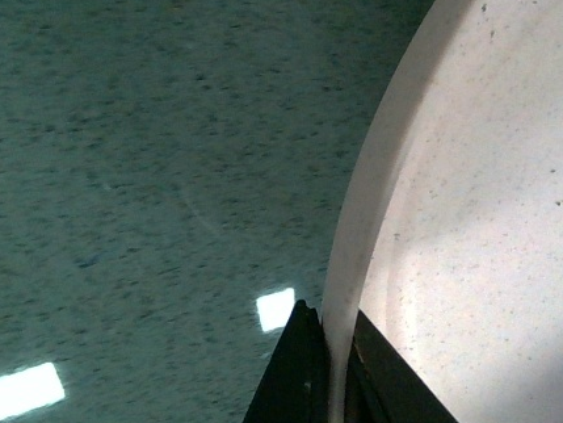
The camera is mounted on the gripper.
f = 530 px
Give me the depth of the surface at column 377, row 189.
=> 7.9 centimeters
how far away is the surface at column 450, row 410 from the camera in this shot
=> 13.7 centimeters
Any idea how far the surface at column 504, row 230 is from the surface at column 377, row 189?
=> 6.0 centimeters
